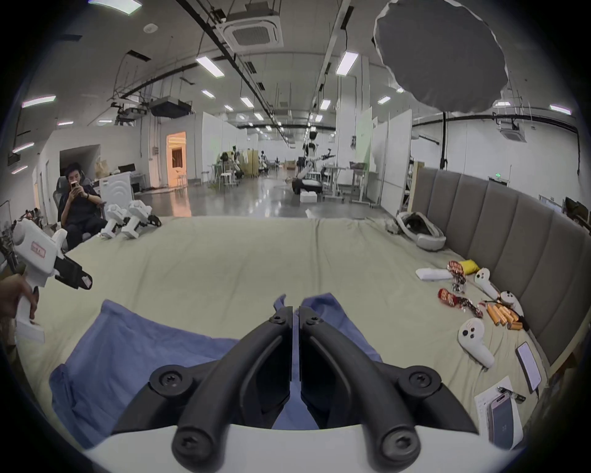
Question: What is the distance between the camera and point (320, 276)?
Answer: Approx. 46 cm

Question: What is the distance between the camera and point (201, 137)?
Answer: Approx. 538 cm

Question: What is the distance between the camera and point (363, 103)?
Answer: Approx. 450 cm

